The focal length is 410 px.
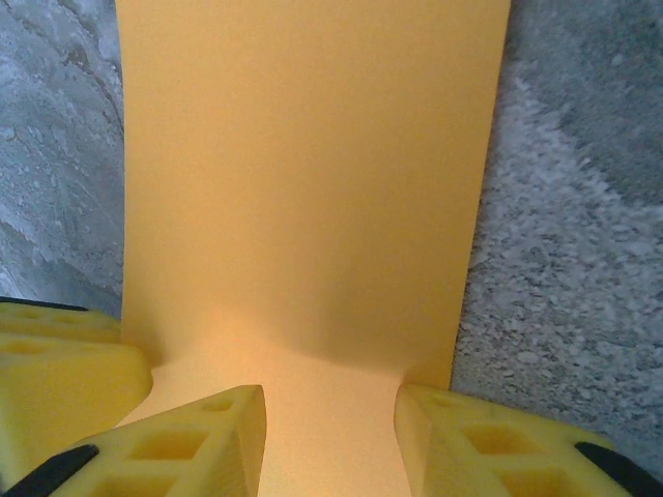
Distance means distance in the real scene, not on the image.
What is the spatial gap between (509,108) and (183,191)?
8.3 cm

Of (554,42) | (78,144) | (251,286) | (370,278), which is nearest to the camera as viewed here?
(554,42)

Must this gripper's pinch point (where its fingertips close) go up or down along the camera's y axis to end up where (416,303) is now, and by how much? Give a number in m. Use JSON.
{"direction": "up", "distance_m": 0.024}

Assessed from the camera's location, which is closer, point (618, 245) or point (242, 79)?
point (618, 245)

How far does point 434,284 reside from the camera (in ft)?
0.258

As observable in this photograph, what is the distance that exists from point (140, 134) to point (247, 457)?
0.090 m

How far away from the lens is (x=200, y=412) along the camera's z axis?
7.6 centimetres

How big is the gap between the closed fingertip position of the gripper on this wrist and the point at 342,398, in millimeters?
9

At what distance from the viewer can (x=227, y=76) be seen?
0.297ft

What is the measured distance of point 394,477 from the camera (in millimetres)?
100

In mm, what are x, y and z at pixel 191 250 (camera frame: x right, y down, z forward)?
(-41, 0, 116)

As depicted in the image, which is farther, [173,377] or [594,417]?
[173,377]

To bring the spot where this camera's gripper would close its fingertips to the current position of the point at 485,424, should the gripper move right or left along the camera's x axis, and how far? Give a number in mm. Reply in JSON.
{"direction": "right", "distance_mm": 26}

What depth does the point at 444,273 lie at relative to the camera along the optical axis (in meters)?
0.077

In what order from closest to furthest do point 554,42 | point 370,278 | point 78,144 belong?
point 554,42 → point 370,278 → point 78,144

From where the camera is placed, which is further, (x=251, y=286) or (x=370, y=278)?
(x=251, y=286)

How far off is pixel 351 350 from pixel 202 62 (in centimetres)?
7.6

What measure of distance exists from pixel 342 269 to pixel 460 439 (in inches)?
1.59

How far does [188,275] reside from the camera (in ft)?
0.395

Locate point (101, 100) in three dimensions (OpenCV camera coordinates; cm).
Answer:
(-7.1, -4.5, 12.2)

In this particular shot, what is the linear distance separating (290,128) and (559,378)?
2.78 inches

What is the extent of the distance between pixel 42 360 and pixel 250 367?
5.2 centimetres

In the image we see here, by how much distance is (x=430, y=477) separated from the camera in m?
0.074

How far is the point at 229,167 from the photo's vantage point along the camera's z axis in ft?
0.323

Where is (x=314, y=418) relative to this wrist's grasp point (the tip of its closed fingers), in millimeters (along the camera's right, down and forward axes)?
(-6, 11, 16)

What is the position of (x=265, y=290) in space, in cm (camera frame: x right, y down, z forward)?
(-1.7, 1.1, 10.4)

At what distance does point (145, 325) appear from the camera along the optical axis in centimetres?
14.1
